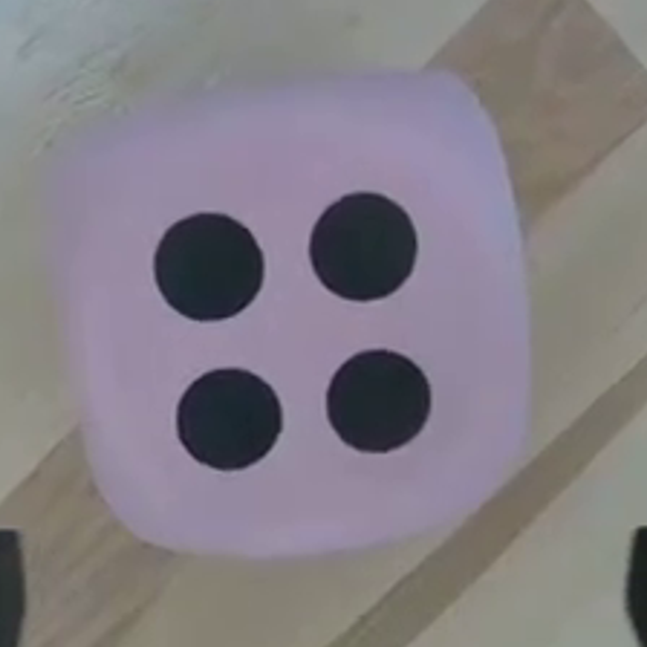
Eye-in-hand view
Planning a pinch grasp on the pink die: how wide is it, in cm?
Width-wise, the pink die comes in at 7.6 centimetres.
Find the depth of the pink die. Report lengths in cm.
Seen from the camera, the pink die lies at a depth of 15.2 centimetres.
